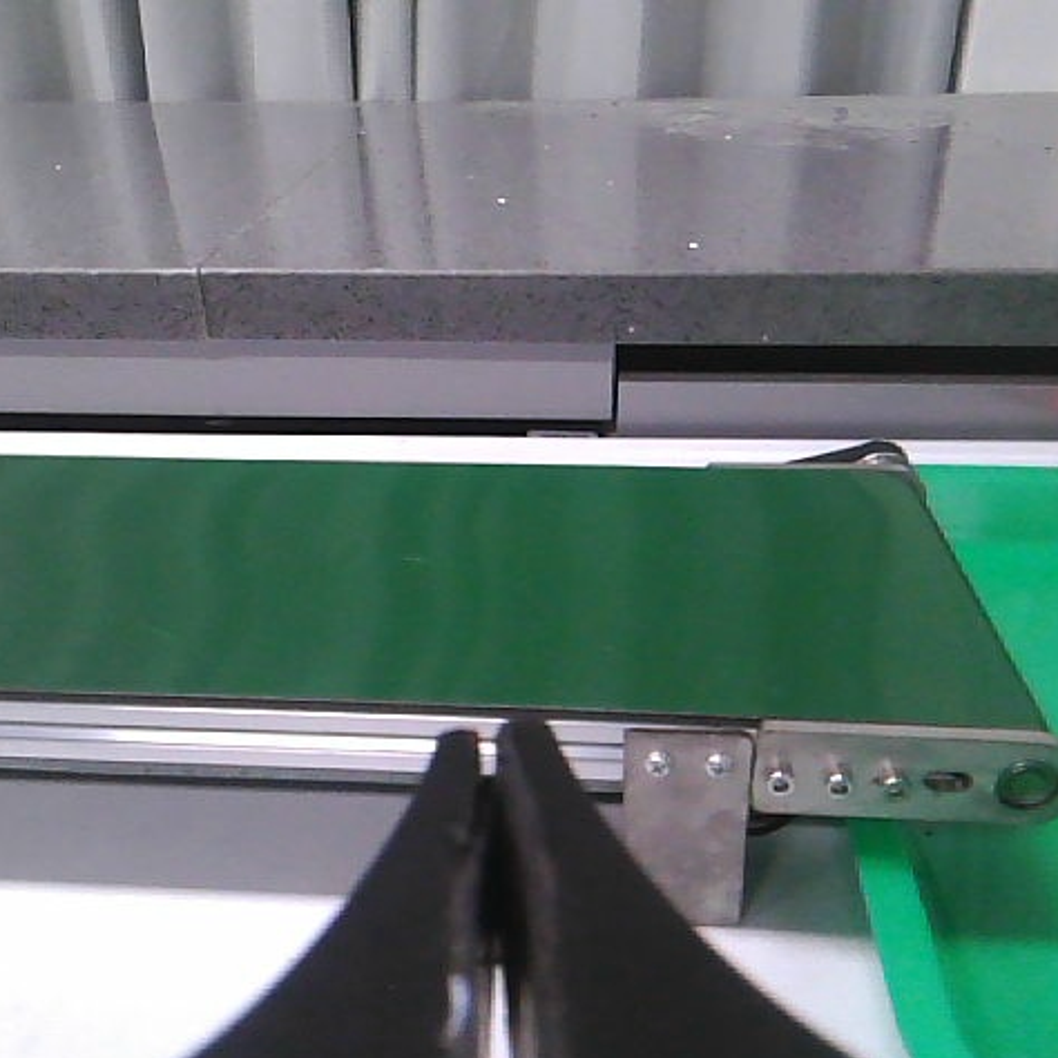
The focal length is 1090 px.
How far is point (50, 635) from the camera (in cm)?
32.6
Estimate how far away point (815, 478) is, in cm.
39.6
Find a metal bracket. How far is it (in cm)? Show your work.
Location: (686, 780)
Opposite edges: (626, 826), (746, 826)
Apparent size = 746 - 626 = 120 px
Real size ≈ 3.1 cm
Depth = focal length · real size / apparent size = 1090 · 3.1 / 120 = 28.2 cm
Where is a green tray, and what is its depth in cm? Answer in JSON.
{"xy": [1043, 947], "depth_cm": 29.1}
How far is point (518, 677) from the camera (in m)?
0.299
